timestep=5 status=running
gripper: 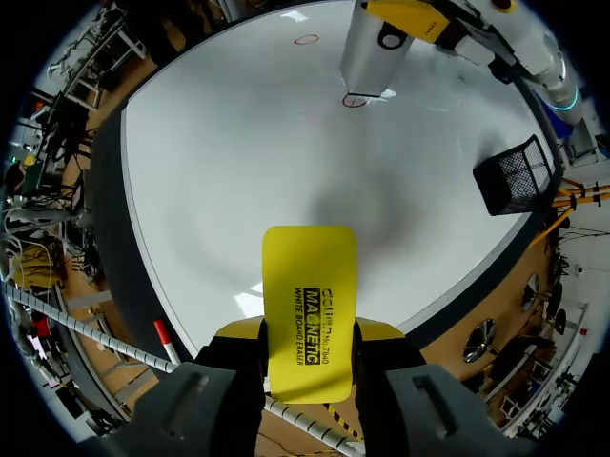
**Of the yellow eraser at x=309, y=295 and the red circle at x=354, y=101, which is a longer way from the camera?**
The red circle

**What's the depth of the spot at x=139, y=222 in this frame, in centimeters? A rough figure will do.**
21 centimeters

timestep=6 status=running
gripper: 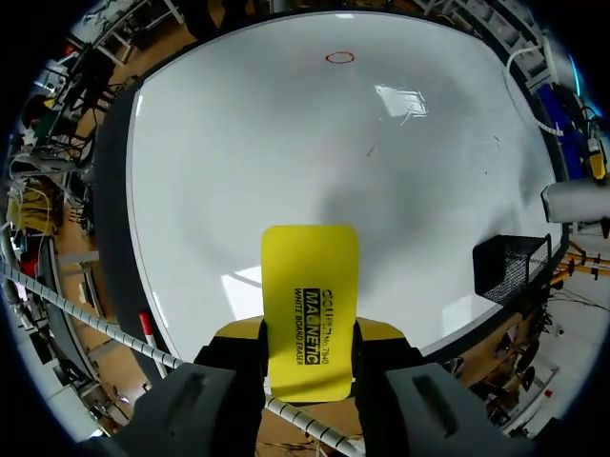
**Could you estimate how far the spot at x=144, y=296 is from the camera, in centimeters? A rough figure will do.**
22 centimeters

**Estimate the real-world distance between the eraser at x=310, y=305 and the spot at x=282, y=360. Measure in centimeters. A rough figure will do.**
3 centimeters

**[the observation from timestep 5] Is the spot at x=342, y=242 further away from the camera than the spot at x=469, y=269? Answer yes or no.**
No

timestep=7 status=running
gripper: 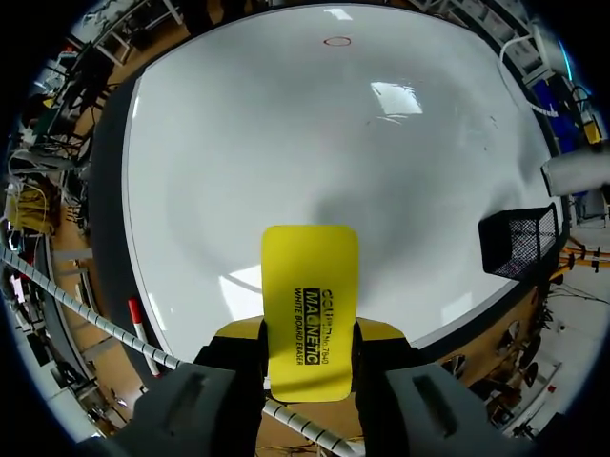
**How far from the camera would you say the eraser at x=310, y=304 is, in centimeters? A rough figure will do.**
9 centimeters

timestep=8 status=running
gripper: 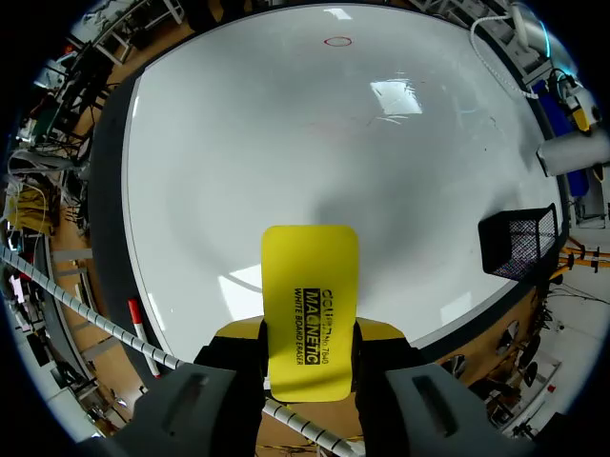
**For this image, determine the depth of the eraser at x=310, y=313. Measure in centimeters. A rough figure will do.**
9 centimeters

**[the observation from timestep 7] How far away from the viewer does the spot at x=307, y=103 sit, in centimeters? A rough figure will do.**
19 centimeters

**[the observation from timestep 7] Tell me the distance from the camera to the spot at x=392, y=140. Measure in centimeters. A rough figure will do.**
19 centimeters

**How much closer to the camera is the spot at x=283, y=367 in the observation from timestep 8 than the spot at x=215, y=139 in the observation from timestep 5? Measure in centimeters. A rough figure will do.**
12 centimeters

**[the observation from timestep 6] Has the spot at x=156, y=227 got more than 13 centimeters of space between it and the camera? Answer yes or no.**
Yes

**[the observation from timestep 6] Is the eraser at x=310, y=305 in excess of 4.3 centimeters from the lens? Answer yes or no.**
Yes

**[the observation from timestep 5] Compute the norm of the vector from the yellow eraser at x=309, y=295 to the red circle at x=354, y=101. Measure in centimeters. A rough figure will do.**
22 centimeters

